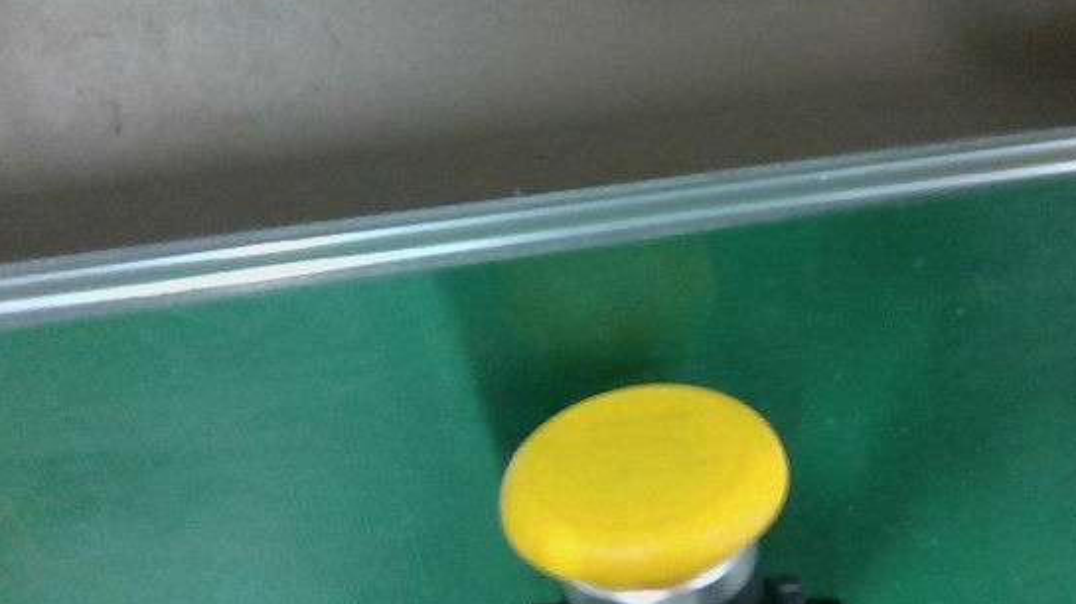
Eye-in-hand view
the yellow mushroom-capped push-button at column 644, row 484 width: 40 millimeters.
